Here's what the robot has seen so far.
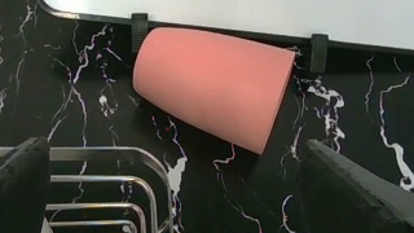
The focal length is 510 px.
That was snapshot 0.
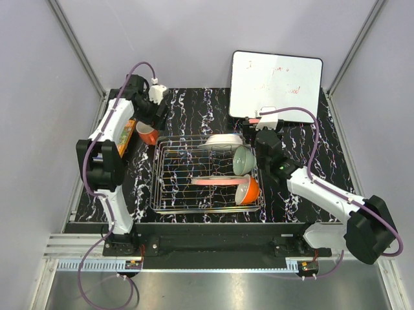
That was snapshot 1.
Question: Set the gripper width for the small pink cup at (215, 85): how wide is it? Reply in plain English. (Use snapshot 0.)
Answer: Best guess: 67 millimetres.

